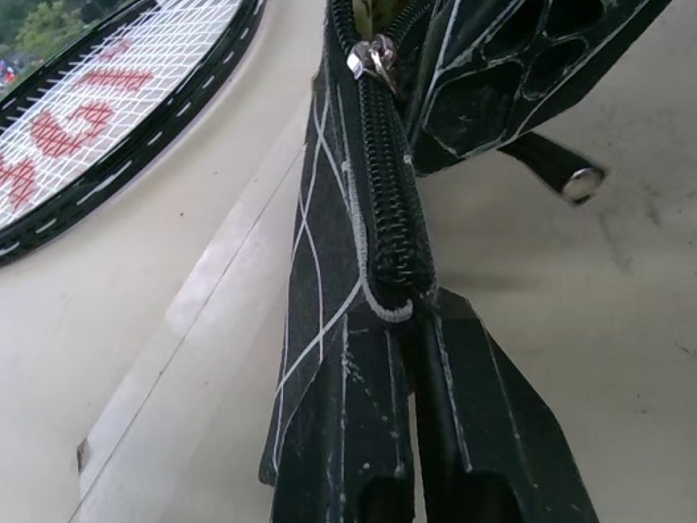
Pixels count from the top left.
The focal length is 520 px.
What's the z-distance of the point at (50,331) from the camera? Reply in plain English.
It's about 264mm away.
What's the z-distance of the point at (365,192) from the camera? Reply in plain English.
It's about 84mm away.
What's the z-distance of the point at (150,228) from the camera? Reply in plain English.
It's about 287mm away.
